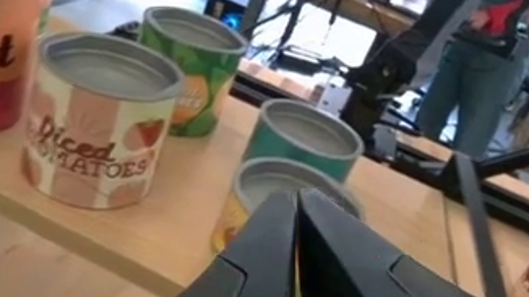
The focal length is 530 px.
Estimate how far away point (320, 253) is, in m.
0.084
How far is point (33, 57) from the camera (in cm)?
25.9
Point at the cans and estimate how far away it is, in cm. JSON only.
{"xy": [98, 117], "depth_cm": 21.2}
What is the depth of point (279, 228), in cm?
8.6
